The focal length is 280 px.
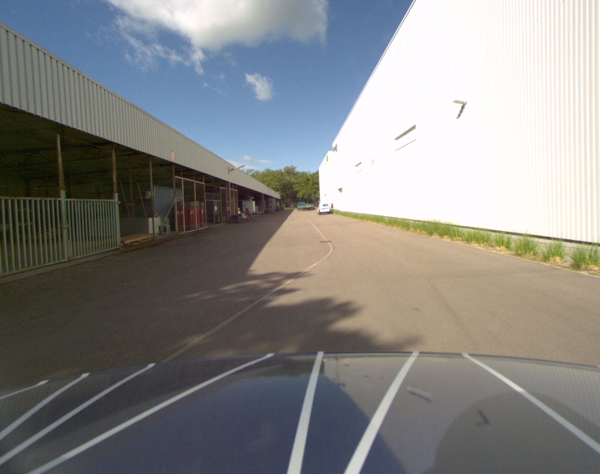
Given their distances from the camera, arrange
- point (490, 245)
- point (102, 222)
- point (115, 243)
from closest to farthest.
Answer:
point (490, 245) → point (102, 222) → point (115, 243)

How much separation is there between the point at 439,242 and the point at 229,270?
777 cm

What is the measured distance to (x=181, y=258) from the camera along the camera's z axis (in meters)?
9.94

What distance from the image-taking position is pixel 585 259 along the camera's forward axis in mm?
5138

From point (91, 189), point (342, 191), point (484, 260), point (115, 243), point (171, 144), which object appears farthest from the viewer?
point (342, 191)

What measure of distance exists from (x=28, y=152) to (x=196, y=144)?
26.2 ft

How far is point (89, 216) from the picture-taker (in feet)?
31.1

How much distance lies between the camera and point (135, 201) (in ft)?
56.1

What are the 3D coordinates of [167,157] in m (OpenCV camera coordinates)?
(-6.36, -3.92, 13.97)

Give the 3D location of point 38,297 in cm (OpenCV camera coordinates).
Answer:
(-512, 116, 614)

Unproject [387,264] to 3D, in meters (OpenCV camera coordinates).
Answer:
(2.47, 0.74, 7.73)

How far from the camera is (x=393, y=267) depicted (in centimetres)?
730

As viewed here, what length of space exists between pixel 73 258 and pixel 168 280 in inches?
152

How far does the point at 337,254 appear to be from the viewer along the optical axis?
991 centimetres

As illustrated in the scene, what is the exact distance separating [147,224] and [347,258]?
34.0ft

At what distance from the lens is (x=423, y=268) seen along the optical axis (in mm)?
6976

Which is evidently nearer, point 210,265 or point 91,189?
point 210,265

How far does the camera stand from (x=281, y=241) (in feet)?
44.8

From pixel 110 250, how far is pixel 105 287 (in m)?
4.60

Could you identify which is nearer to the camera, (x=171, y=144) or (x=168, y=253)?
(x=168, y=253)

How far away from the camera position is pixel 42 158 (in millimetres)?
15329

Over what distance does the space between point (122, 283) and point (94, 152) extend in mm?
14431

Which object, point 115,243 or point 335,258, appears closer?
point 335,258
